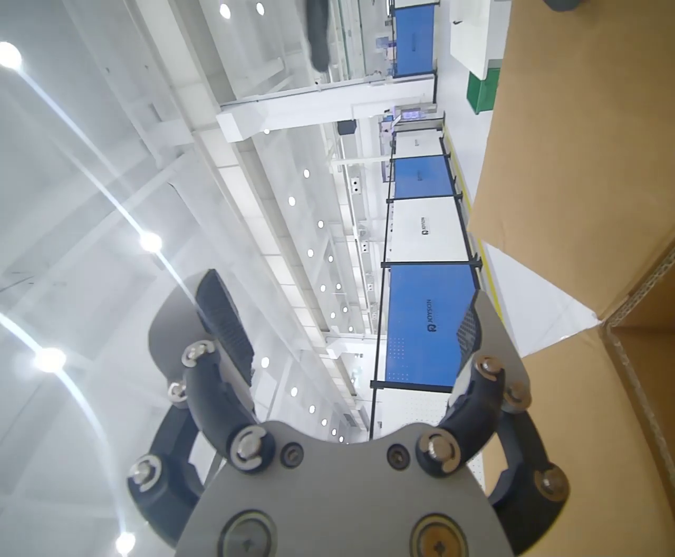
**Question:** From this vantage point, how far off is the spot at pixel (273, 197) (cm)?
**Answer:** Approximately 819.8 cm.

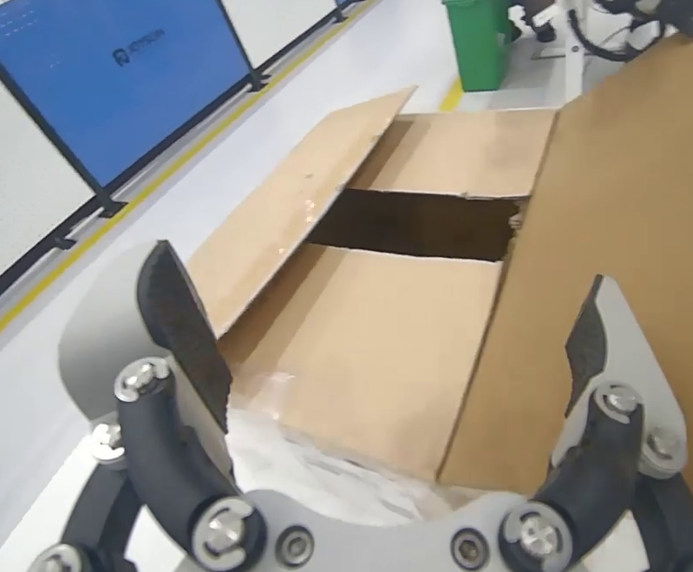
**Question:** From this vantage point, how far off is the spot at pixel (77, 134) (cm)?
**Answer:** Approximately 219.5 cm.

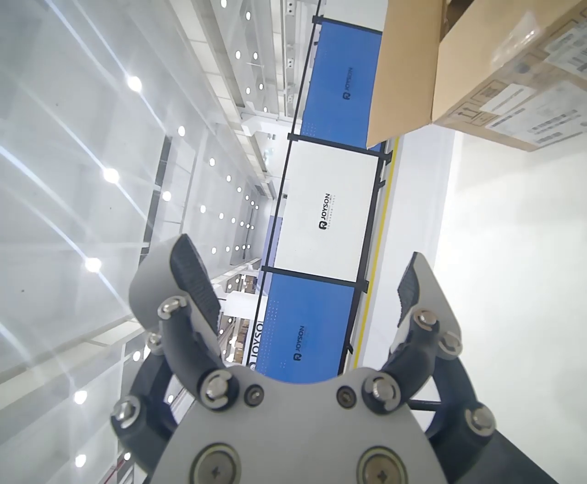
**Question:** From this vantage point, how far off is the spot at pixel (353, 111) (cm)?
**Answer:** Approximately 243.2 cm.

